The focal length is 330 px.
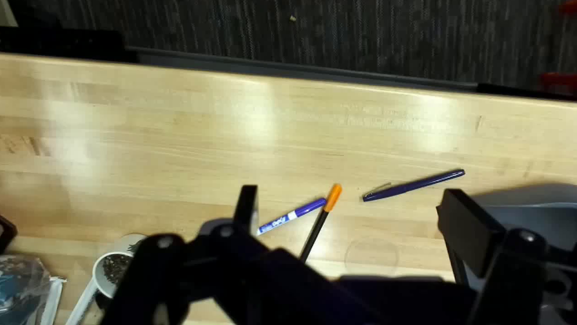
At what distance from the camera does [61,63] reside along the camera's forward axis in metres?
0.43

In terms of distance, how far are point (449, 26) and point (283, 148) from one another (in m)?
1.14

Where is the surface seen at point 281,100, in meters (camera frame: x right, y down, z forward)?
(-0.009, -0.080, 0.434)

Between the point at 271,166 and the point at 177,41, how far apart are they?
40.43 inches

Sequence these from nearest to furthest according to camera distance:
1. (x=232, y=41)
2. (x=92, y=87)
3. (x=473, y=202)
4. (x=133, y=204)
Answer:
(x=473, y=202), (x=92, y=87), (x=133, y=204), (x=232, y=41)

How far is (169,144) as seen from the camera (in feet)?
1.49

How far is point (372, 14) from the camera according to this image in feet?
4.12

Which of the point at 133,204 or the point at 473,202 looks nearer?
the point at 473,202

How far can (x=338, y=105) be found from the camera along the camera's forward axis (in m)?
0.43

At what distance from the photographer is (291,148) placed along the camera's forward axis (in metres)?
0.45

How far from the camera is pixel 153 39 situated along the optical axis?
50.26 inches

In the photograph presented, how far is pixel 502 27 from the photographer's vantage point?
1.27m

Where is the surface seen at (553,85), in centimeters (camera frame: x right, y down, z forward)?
(103.8, -30.2, 130.8)

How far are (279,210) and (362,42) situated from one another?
39.96 inches

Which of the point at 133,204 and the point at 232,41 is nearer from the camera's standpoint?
the point at 133,204

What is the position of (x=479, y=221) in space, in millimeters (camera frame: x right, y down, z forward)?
(73, 23, 127)

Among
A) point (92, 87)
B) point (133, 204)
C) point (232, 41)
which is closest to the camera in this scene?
point (92, 87)

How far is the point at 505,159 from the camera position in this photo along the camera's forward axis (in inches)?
17.77

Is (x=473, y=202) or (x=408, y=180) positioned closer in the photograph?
(x=473, y=202)

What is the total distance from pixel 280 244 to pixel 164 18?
109.8 centimetres

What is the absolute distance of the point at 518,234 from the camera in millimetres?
115

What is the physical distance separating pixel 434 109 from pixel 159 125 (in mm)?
362

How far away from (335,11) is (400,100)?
3.124 feet
